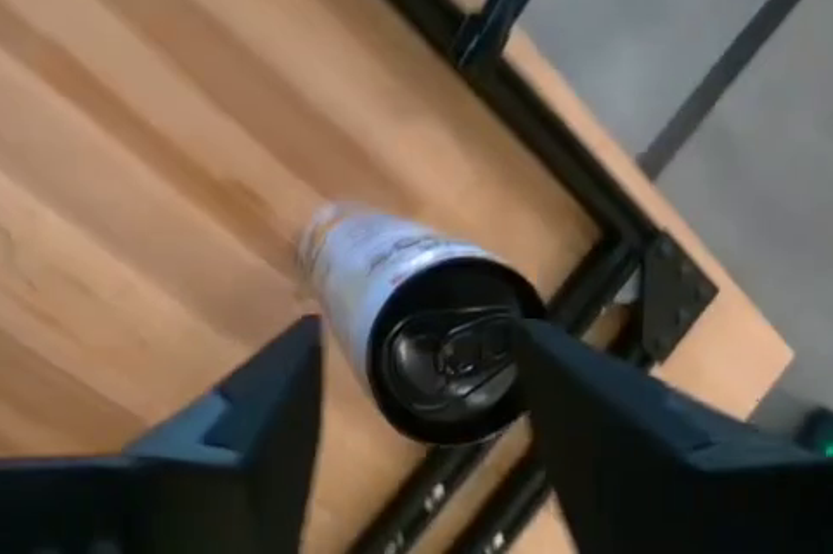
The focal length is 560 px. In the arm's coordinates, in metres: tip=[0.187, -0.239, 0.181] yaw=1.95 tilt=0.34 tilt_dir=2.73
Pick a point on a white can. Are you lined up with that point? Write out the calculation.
White can: pixel (411, 286)
Where the gripper would land: (368, 283)
Error right in the image ≈ 0.009 m
Error up in the image ≈ 0.002 m
Image right, in the arm's axes = (cos(yaw), sin(yaw)) = (cos(1.95), sin(1.95)) = (-0.370, 0.929)
Image up, in the arm's axes = (-sin(yaw), cos(yaw)) = (-0.929, -0.370)
Move = error right × image right + error up × image up = 0.009 × (-0.370, 0.929) + 0.002 × (-0.929, -0.370) = (-0.005, 0.008) m
Target = tip + move = (0.187, -0.239) + (-0.005, 0.008) = (0.182, -0.231) m
Length of the move = √((-0.005)² + 0.008²) = 0.009 m
Lined up (within 0.02 m)? 0.009 < 0.02, so yes
